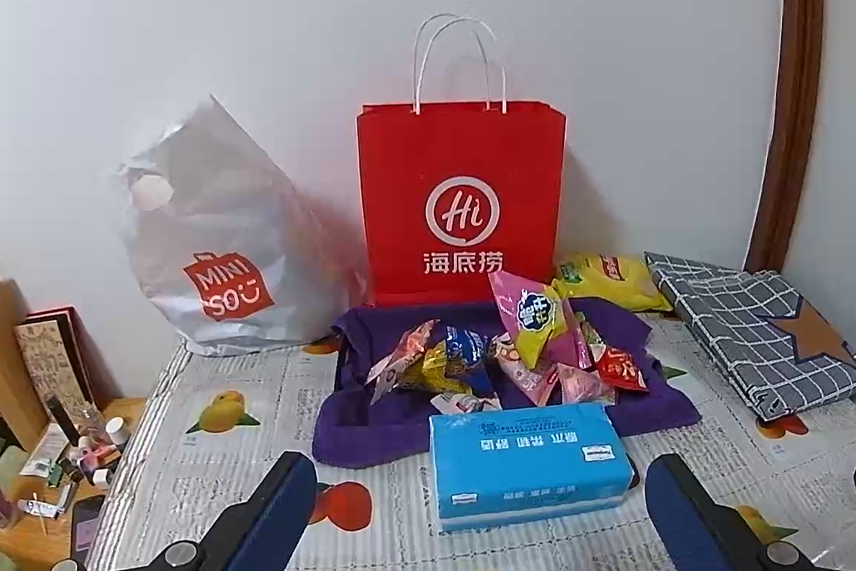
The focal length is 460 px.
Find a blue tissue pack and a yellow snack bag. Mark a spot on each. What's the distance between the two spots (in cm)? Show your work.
Blue tissue pack: pixel (524, 463), depth ≈ 34.2 cm
Yellow snack bag: pixel (620, 281), depth ≈ 63.6 cm
Offset in the image plane ≈ 24.0 cm
Depth offset = 63.6 − 34.2 = 29.4 cm
Total distance = √(offset in the image plane² + depth offset²) = √(24.0² + 29.4²) = 38.0 cm
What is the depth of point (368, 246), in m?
0.525
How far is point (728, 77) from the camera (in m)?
0.581
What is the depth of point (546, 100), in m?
0.576
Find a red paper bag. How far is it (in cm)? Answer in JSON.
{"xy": [457, 183], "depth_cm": 49.5}
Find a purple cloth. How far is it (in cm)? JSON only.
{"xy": [358, 433], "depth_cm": 39.3}
